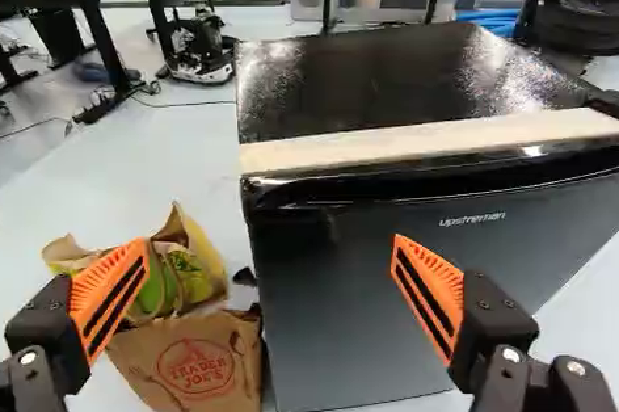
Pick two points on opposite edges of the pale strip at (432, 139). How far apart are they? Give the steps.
True size ≈ 40.0 cm
Edges: (240, 161), (614, 119)
Size in the image = √((614 − 240)² + (161 − 119)²) = 376 px
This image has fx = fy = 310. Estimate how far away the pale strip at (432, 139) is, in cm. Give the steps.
Distance = focal length × true size / size in the image = 310 × 40.0 / 376 = 33.0 cm
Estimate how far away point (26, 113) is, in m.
2.127
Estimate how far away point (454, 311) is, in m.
0.121
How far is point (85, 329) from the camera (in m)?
0.123
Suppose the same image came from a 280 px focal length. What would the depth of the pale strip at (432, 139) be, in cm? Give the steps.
Distance = focal length × true size / size in the image = 280 × 40.0 / 376 = 29.8 cm
